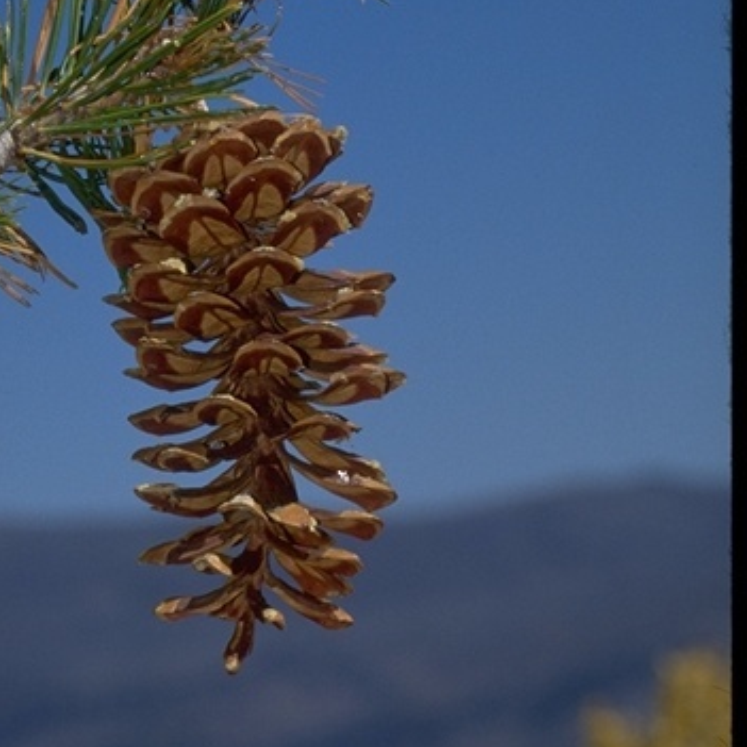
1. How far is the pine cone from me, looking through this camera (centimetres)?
59.0
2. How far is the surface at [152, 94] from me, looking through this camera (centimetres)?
60.1
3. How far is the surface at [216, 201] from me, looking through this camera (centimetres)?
58.5
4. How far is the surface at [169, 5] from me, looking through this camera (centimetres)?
60.9
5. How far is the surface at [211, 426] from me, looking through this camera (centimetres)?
59.9
